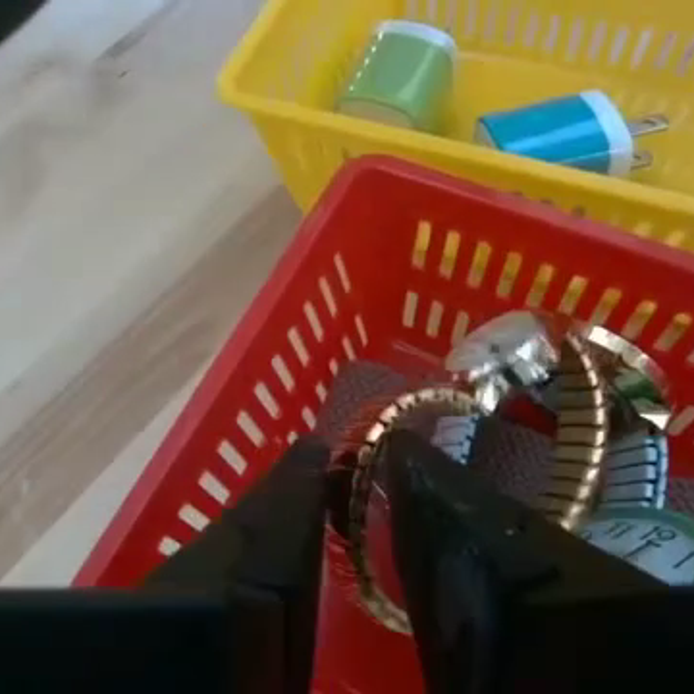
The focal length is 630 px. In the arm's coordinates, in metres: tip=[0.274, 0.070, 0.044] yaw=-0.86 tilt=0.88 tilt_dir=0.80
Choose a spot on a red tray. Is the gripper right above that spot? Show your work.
Red tray: pixel (263, 413)
Where the gripper would land: (360, 462)
Offset right in the picture: about -0.020 m
Offset up in the picture: about 0.018 m
Picture right, in the arm's axes = (cos(yaw), sin(yaw)) = (cos(-0.86), sin(-0.86)) = (0.652, -0.758)
Picture up, in the arm's axes = (-sin(yaw), cos(yaw)) = (0.758, 0.652)
Move = offset right * picture right + offset up * picture up = -0.020 * (0.652, -0.758) + 0.018 * (0.758, 0.652) = (0.001, 0.027) m
Target = tip + move = (0.274, 0.070) + (0.001, 0.027) = (0.275, 0.097) m
Length of the move = sqrt(0.001^2 + 0.027^2) = 0.027 m
Lined up (within 0.02 m)? 0.027 >= 0.02, so no
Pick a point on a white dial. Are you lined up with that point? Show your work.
White dial: pixel (656, 550)
Where the gripper would land: (360, 462)
Offset right in the picture: about 0.046 m
Offset up in the picture: about -0.015 m
Picture right, in the arm's axes = (cos(yaw), sin(yaw)) = (cos(-0.86), sin(-0.86)) = (0.652, -0.758)
Picture up, in the arm's axes = (-sin(yaw), cos(yaw)) = (0.758, 0.652)
Move = offset right * picture right + offset up * picture up = 0.046 * (0.652, -0.758) + (-0.015) * (0.758, 0.652) = (0.019, -0.045) m
Target = tip + move = (0.274, 0.070) + (0.019, -0.045) = (0.293, 0.025) m
Length of the move = sqrt(0.019^2 + (-0.045)^2) = 0.049 m
Lined up (within 0.02 m)? 0.049 >= 0.02, so no
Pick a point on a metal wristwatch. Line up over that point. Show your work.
Metal wristwatch: pixel (577, 428)
Where the gripper would land: (360, 462)
Offset right in the picture: about 0.040 m
Offset up in the picture: about 0.008 m
Picture right, in the arm's axes = (cos(yaw), sin(yaw)) = (cos(-0.86), sin(-0.86)) = (0.652, -0.758)
Picture up, in the arm's axes = (-sin(yaw), cos(yaw)) = (0.758, 0.652)
Move = offset right * picture right + offset up * picture up = 0.040 * (0.652, -0.758) + 0.008 * (0.758, 0.652) = (0.032, -0.025) m
Target = tip + move = (0.274, 0.070) + (0.032, -0.025) = (0.306, 0.045) m
Length of the move = sqrt(0.032^2 + (-0.025)^2) = 0.041 m
Lined up before the move (within 0.02 m)? 0.041 >= 0.02, so no
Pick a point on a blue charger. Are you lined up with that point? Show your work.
Blue charger: pixel (560, 132)
Where the gripper would land: (360, 462)
Offset right in the picture: about 0.057 m
Offset up in the picture: about 0.097 m
Picture right, in the arm's axes = (cos(yaw), sin(yaw)) = (cos(-0.86), sin(-0.86)) = (0.652, -0.758)
Picture up, in the arm's axes = (-sin(yaw), cos(yaw)) = (0.758, 0.652)
Move = offset right * picture right + offset up * picture up = 0.057 * (0.652, -0.758) + 0.097 * (0.758, 0.652) = (0.111, 0.020) m
Target = tip + move = (0.274, 0.070) + (0.111, 0.020) = (0.385, 0.090) m
Length of the move = sqrt(0.111^2 + 0.020^2) = 0.113 m
Lined up (within 0.02 m)? 0.113 >= 0.02, so no
